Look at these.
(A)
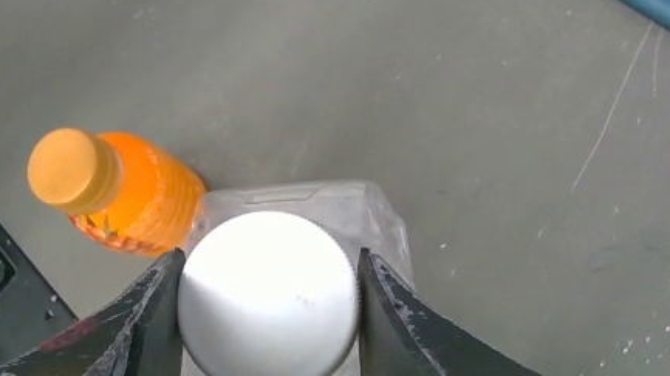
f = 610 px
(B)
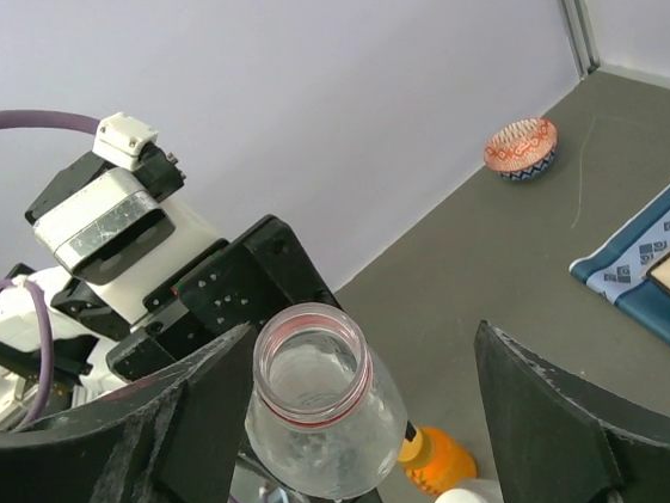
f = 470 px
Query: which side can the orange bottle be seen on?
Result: Right
